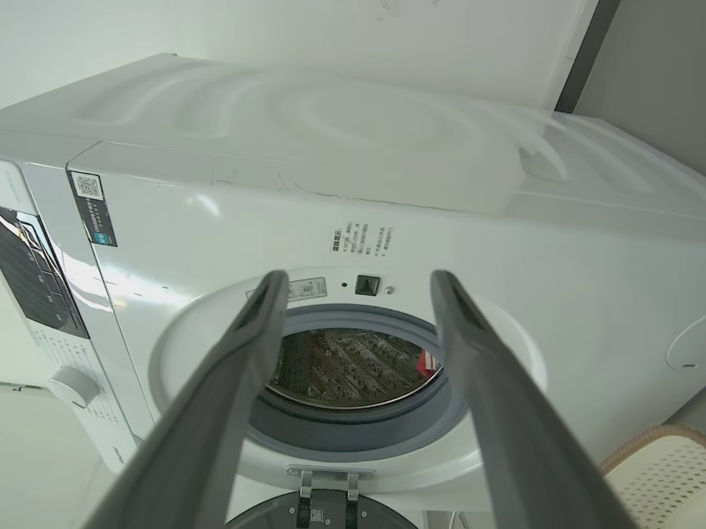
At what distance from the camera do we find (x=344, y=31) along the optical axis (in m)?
0.74

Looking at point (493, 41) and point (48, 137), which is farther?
point (493, 41)

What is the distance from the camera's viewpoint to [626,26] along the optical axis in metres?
0.67

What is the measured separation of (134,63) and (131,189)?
1.404 ft

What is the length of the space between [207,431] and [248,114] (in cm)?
41.9

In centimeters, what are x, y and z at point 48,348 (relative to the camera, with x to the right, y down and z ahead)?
(-35.6, 9.9, 41.8)

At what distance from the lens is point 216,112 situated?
411 mm

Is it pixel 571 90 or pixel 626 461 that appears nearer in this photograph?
pixel 626 461

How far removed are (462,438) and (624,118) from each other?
2.161ft

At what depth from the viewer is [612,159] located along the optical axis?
49.7cm

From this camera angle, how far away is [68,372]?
1.421 feet

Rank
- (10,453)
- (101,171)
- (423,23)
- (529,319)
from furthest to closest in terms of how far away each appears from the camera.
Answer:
(10,453), (423,23), (529,319), (101,171)

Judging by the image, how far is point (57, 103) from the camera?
36.2 cm

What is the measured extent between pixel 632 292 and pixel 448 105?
1.430 ft

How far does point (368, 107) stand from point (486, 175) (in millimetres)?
243

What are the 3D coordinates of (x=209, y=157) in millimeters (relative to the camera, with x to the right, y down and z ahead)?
(-123, -92, 310)

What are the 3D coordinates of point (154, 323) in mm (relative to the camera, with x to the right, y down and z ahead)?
(-203, 60, 370)

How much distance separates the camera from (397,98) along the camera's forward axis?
62.5 centimetres

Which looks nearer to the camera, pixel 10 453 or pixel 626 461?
pixel 626 461

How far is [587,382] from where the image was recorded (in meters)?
0.43

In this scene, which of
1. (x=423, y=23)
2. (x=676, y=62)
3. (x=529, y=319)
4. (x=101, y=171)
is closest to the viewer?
(x=101, y=171)

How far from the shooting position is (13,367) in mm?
1211

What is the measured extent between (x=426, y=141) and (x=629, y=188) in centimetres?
23.7
